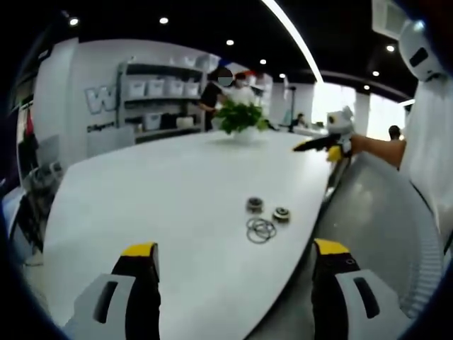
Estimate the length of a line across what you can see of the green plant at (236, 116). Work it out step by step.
Physical size ≈ 27.2 cm
Edge pixels: (221, 118), (262, 113)
Apparent size = √((262 - 221)² + (118 - 113)²) = 41 px
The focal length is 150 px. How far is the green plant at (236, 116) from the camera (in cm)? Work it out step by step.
Depth = focal length · physical size / apparent size = 150 · 27.2 / 41 = 99.5 cm
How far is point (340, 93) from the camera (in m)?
3.55
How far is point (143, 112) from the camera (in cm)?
216.8
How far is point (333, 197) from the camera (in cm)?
37.0
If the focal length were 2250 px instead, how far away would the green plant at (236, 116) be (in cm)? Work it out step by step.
Depth = focal length · physical size / apparent size = 2250 · 27.2 / 41 = 1492.7 cm
